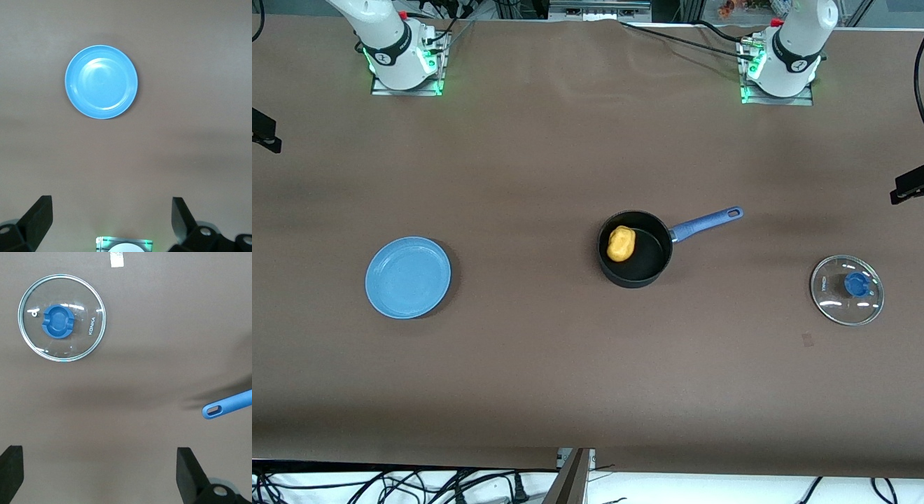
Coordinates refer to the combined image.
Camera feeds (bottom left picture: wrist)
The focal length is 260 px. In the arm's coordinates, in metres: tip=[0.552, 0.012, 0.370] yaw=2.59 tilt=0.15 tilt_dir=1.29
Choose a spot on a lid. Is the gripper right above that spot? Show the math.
Lid: at (61, 318)
Spot straight below the gripper: (104, 341)
Gap right in the image ≈ -0.076 m
Gap up in the image ≈ 0.054 m
Image right, in the arm's axes = (cos(yaw), sin(yaw)) = (cos(2.59), sin(2.59)) = (-0.852, 0.524)
Image up, in the arm's axes = (-sin(yaw), cos(yaw)) = (-0.524, -0.852)
Move = gap right · image right + gap up · image up = -0.076 · (-0.852, 0.524) + 0.054 · (-0.524, -0.852) = (0.036, -0.086) m
Target = tip + move = (0.552, 0.012) + (0.036, -0.086) = (0.588, -0.074) m
Distance to move = √(0.036² + (-0.086)²) = 0.093 m
Lined up (within 0.02 m)? 0.093 ≥ 0.02, so no
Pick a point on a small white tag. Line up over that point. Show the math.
Small white tag: at (117, 257)
Spot straight below the gripper: (104, 341)
Gap right in the image ≈ 0.029 m
Gap up in the image ≈ 0.162 m
Image right, in the arm's axes = (cos(yaw), sin(yaw)) = (cos(2.59), sin(2.59)) = (-0.852, 0.524)
Image up, in the arm's axes = (-sin(yaw), cos(yaw)) = (-0.524, -0.852)
Move = gap right · image right + gap up · image up = 0.029 · (-0.852, 0.524) + 0.162 · (-0.524, -0.852) = (-0.110, -0.123) m
Target = tip + move = (0.552, 0.012) + (-0.110, -0.123) = (0.442, -0.111) m
Distance to move = √((-0.110)² + (-0.123)²) = 0.165 m
Lined up before the move (within 0.02 m)? 0.165 ≥ 0.02, so no
